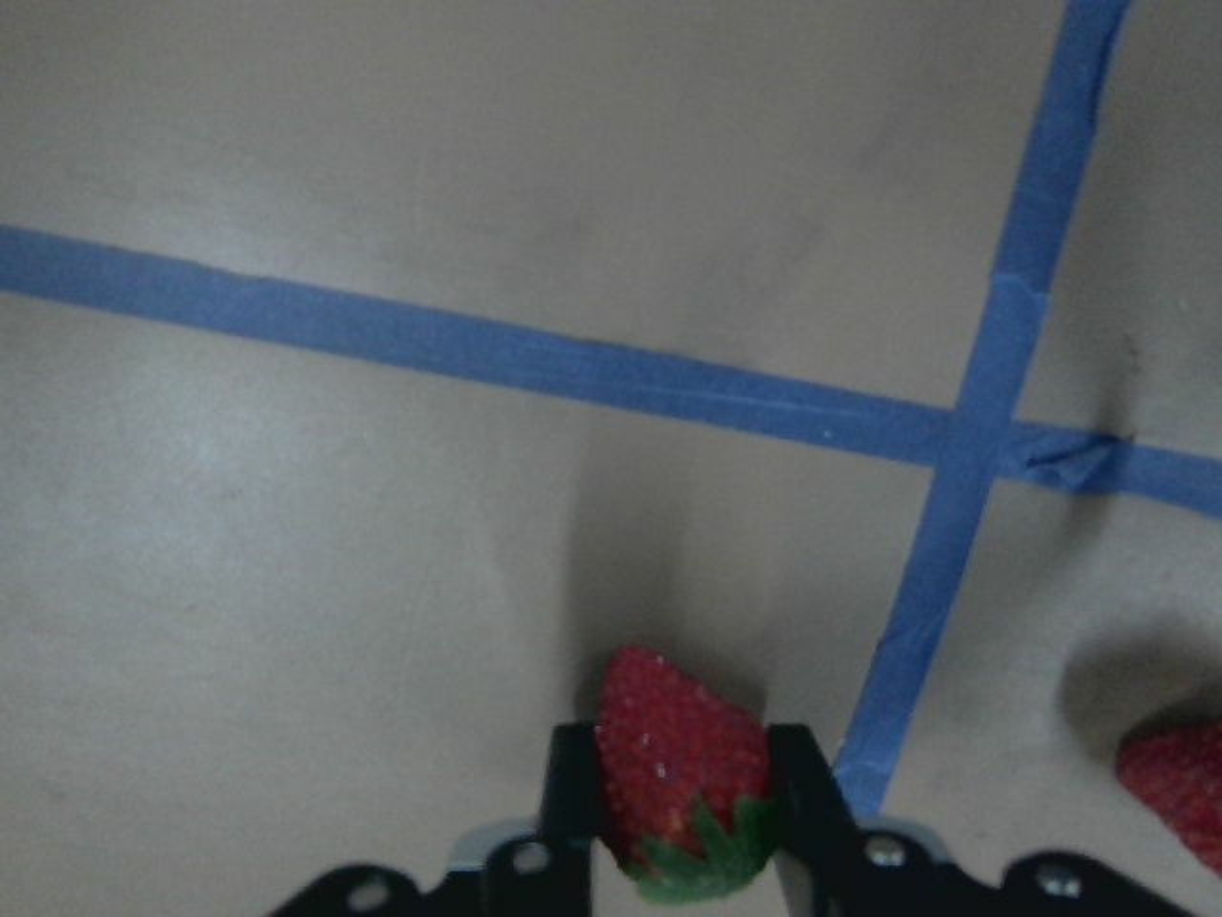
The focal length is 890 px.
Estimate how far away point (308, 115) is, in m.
0.130
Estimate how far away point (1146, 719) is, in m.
0.161
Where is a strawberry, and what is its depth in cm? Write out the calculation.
Pixel: (690, 831)
Edges: (603, 778), (768, 765)
Size in the image = √((768 - 603)² + (778 - 765)²) = 166 px
Actual size ≈ 2.6 cm
Depth = focal length × actual size / size in the image = 890 × 2.6 / 166 = 13.9 cm
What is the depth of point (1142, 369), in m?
0.144
